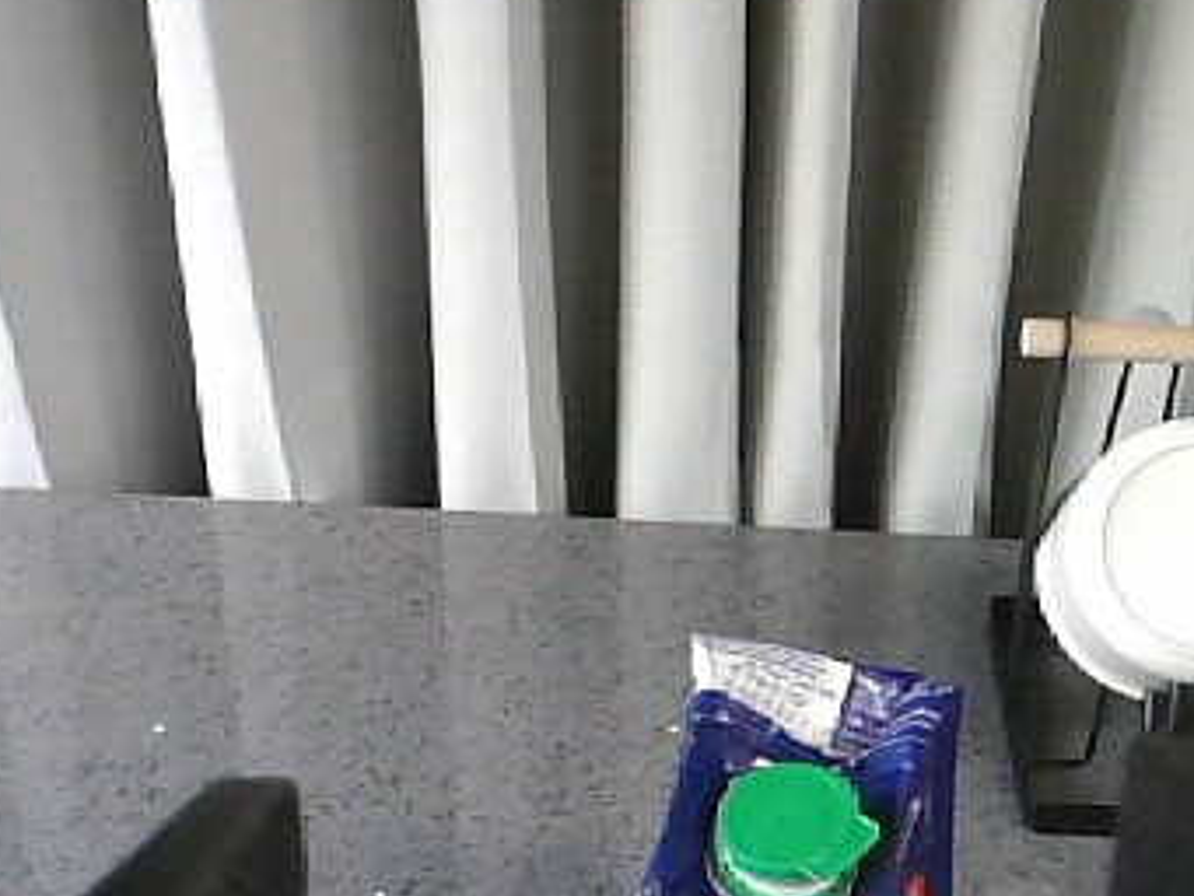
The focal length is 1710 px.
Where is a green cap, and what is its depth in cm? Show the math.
Position in the image: (793, 841)
Edge pixels: (720, 820), (864, 853)
Apparent span = √((864 − 720)² + (853 − 820)²) = 148 px
Physical span ≈ 3.1 cm
Distance = focal length × physical span / apparent span = 1710 × 3.1 / 148 = 35.8 cm
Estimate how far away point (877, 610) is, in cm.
74.8
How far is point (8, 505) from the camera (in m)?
0.78
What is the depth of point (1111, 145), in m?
0.71
